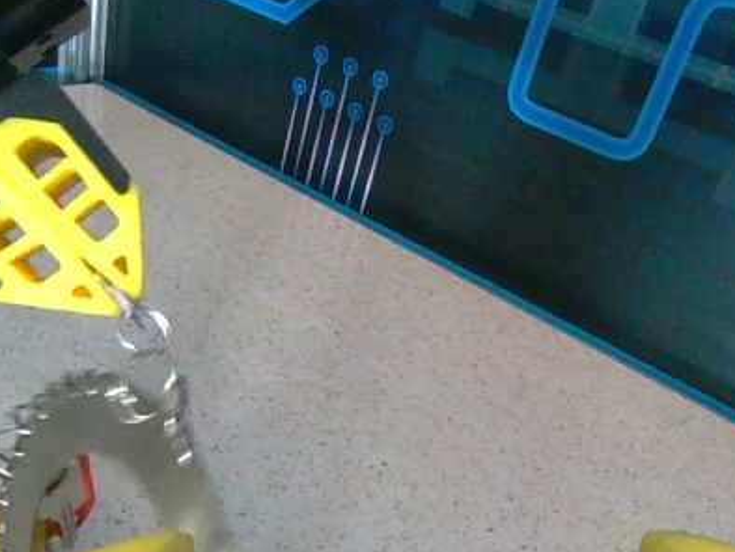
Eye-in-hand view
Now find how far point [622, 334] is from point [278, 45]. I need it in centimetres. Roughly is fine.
45 cm.
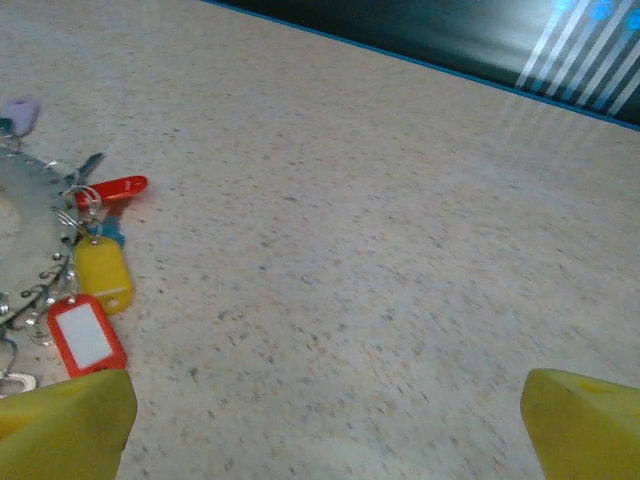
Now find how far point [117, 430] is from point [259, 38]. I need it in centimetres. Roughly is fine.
43 cm.
